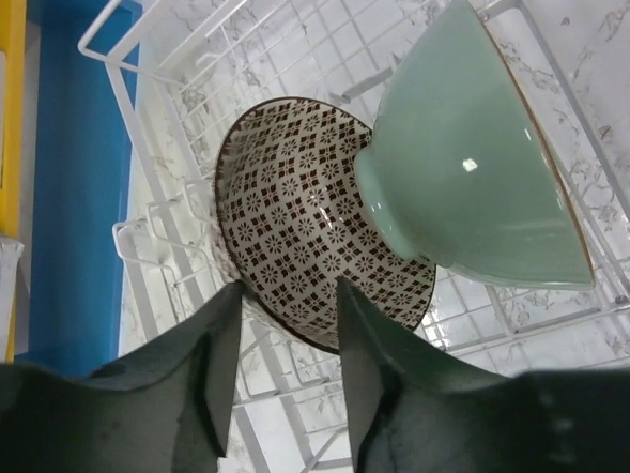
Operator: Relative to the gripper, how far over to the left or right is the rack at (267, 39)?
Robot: 2.3 centimetres left
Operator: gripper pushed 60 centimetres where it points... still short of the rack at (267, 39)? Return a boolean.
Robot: False
